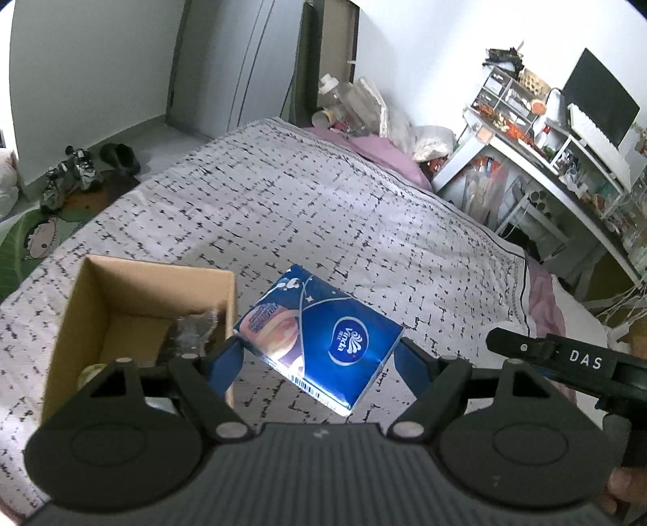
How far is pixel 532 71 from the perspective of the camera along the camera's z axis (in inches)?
27.21

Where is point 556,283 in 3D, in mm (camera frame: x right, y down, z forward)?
(681, 39, 669)

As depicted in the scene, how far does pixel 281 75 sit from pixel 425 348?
4.022ft

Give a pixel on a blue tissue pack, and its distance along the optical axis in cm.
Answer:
[320,338], 13.2 cm

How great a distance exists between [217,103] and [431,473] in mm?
1597

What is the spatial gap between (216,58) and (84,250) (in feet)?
4.243

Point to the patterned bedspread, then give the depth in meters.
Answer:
[324,211], 0.524 meters

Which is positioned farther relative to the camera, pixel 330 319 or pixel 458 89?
pixel 458 89

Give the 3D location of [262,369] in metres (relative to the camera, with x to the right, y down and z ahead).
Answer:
(-0.062, 0.108, 0.308)

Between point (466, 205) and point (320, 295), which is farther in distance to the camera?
point (466, 205)

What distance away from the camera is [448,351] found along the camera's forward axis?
38.5 cm

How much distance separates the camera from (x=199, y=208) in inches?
16.74

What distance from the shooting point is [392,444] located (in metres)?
0.054

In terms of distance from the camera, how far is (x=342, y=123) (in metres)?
0.876

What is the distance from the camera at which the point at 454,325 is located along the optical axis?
1.380 feet

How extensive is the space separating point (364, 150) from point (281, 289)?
0.714 m

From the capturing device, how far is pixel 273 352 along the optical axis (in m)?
0.129

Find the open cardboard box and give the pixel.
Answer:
(134, 320)

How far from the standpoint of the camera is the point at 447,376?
0.083 m

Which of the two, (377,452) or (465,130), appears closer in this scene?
(377,452)
